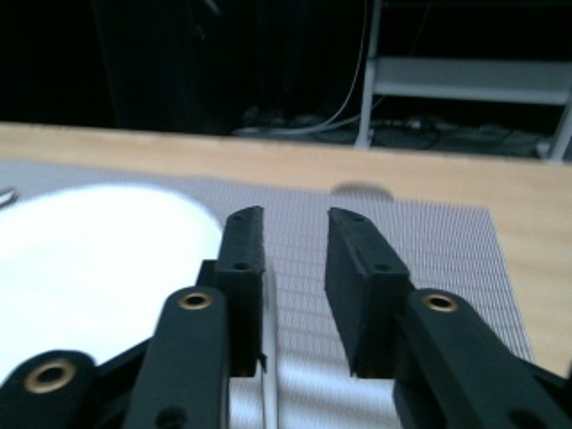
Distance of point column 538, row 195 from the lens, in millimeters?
Somewhere near 293 mm.
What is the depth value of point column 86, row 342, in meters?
I'd estimate 0.191 m.
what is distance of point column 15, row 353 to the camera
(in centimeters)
Point column 15, row 353 sits about 18.7 cm away.
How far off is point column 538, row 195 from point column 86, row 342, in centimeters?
That's roughly 31.3 cm.
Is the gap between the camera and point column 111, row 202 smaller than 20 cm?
no
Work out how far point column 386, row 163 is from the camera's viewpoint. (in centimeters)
Maybe 34.1 cm.
